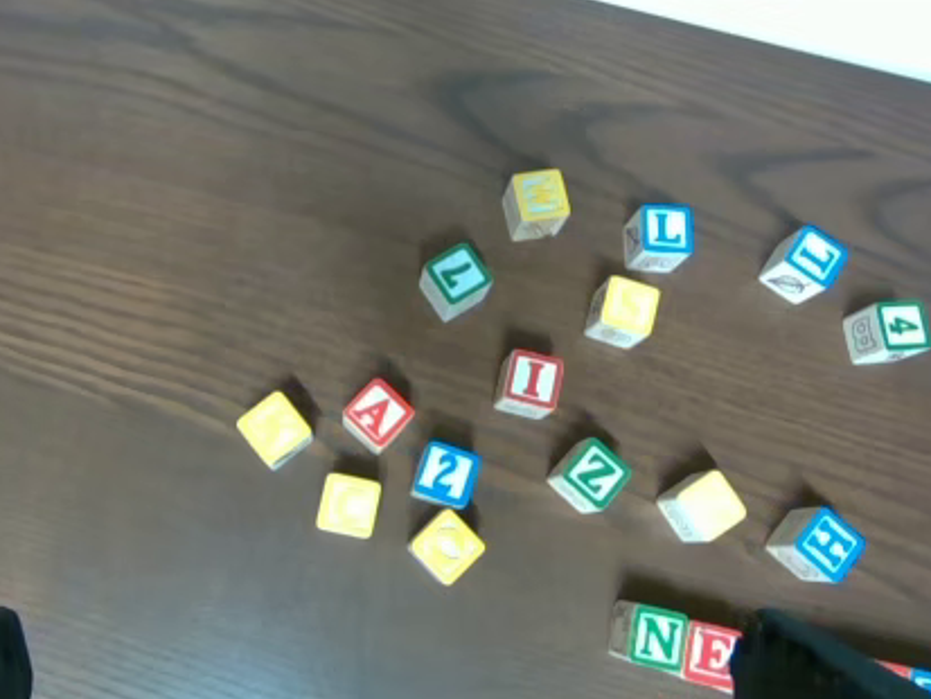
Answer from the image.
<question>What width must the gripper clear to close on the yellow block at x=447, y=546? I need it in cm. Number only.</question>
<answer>3.0</answer>
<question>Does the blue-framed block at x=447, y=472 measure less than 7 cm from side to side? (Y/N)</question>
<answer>Y</answer>
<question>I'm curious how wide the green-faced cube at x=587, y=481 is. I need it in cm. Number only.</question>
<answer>3.4</answer>
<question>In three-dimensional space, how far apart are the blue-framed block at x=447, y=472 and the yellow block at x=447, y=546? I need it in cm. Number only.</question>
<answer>4.0</answer>
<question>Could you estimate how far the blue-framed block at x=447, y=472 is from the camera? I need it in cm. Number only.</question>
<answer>39.8</answer>
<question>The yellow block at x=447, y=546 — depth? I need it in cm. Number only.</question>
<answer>39.0</answer>
